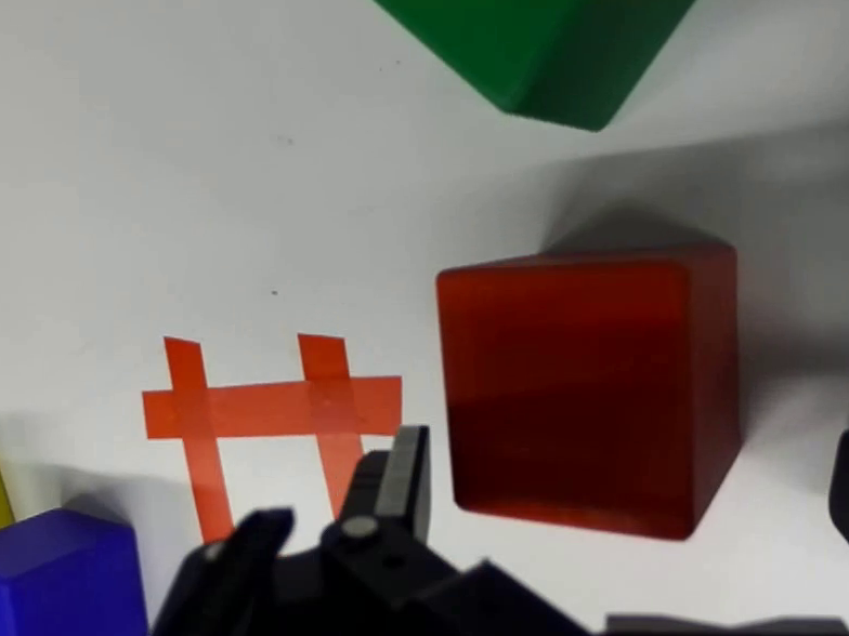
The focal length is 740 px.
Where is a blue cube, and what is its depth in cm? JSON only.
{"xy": [40, 583], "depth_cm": 26.4}
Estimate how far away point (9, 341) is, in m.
0.31
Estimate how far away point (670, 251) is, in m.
0.15
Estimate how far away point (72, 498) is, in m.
0.31
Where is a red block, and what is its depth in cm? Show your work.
Pixel: (588, 338)
Edge pixels: (585, 254), (604, 528)
Apparent size = sqrt((604 - 585)^2 + (528 - 254)^2) = 275 px
True size ≈ 5.1 cm
Distance from the camera = focal length * true size / apparent size = 740 * 5.1 / 275 = 13.7 cm
